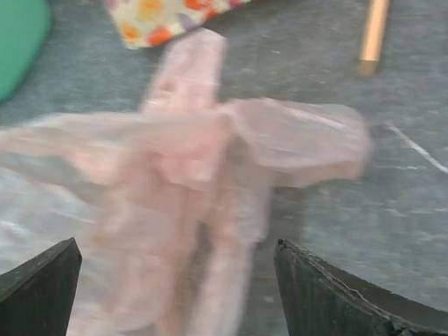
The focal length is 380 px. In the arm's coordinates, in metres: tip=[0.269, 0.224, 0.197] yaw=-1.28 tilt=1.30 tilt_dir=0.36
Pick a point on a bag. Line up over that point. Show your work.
Bag: pixel (160, 220)
Spot straight below the gripper: (232, 311)
Error right in the picture ≈ -0.032 m
Error up in the picture ≈ 0.045 m
Picture right, in the arm's axes = (cos(yaw), sin(yaw)) = (cos(-1.28), sin(-1.28)) = (0.287, -0.958)
Picture up, in the arm's axes = (-sin(yaw), cos(yaw)) = (0.958, 0.287)
Move = error right × picture right + error up × picture up = -0.032 × (0.287, -0.958) + 0.045 × (0.958, 0.287) = (0.034, 0.044) m
Target = tip + move = (0.269, 0.224) + (0.034, 0.044) = (0.303, 0.268) m
Distance to move = √(0.034² + 0.044²) = 0.056 m
Lined up already (within 0.02 m)? 0.056 ≥ 0.02, so no
